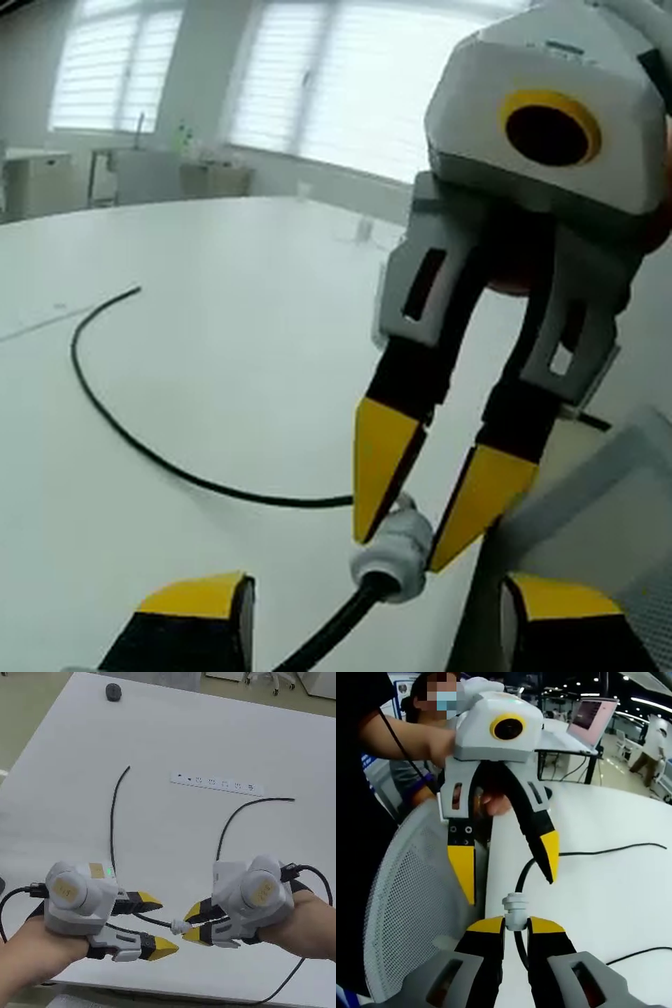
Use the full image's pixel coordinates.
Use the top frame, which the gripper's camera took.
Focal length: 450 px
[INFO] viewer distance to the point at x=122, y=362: 19 inches
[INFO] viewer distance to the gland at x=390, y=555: 5 inches
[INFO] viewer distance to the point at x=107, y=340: 20 inches
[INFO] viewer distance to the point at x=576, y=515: 12 inches
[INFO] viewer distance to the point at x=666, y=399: 82 inches
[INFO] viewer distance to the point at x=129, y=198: 61 inches
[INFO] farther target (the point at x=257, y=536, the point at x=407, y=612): The point at x=257, y=536
